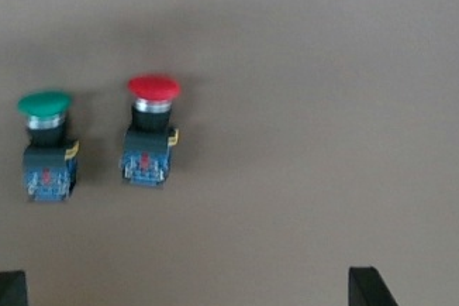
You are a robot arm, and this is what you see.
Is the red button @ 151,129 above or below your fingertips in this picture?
The red button @ 151,129 appears above the fingertips in the picture.

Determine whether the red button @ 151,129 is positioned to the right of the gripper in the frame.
no

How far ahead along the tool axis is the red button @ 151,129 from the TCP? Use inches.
9.4 inches in the pointing direction.

